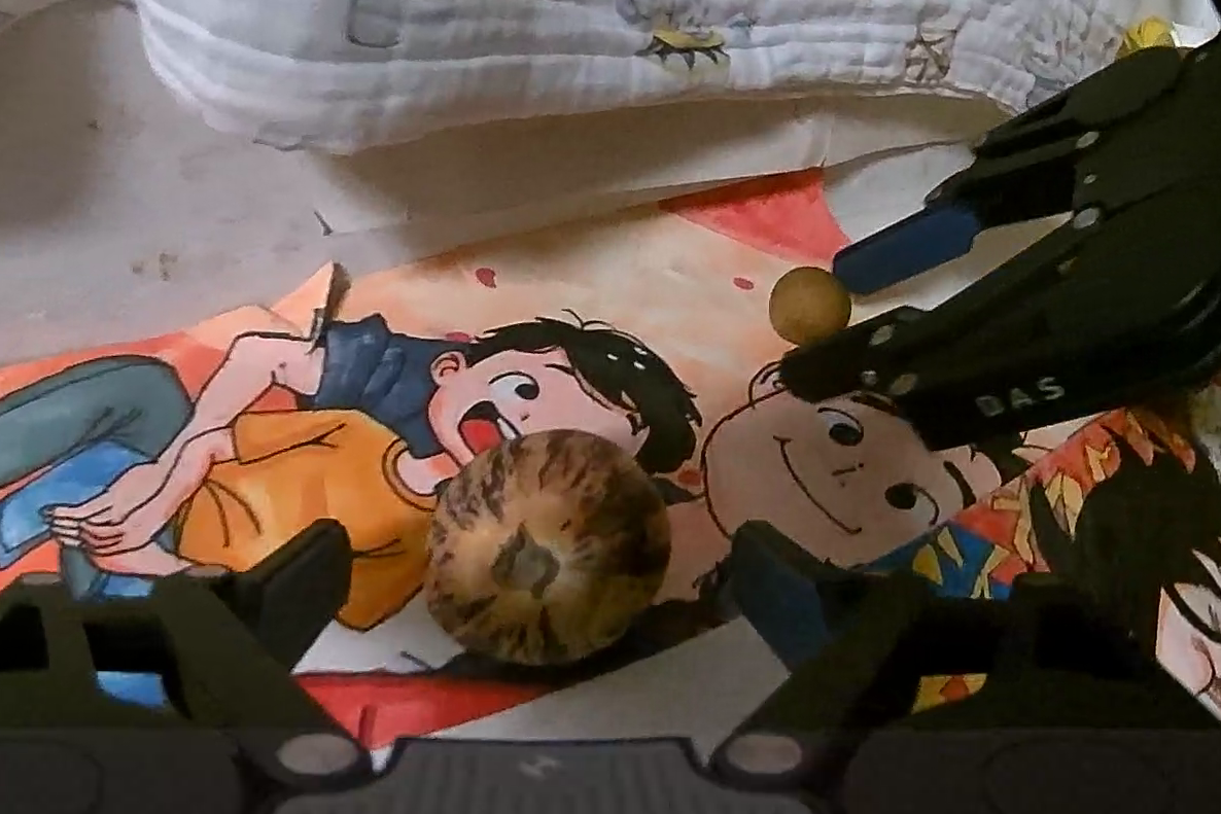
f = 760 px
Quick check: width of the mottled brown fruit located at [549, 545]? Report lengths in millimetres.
~50 mm
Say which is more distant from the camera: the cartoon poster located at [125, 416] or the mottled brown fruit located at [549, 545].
The cartoon poster
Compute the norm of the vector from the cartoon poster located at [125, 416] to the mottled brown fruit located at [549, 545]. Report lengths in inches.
~6 in
